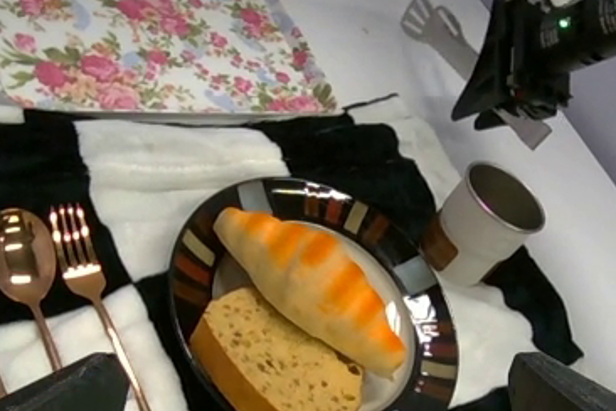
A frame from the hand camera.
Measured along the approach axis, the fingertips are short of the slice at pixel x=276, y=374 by 12 centimetres.
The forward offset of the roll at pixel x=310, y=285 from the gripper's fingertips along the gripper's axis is 18 centimetres.
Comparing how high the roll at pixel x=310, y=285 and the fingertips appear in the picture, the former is higher.
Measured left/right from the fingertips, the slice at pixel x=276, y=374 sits 3 centimetres to the left.
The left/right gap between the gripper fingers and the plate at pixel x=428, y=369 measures 7 centimetres to the right.
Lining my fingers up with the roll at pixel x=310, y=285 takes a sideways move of 1 centimetre to the left.
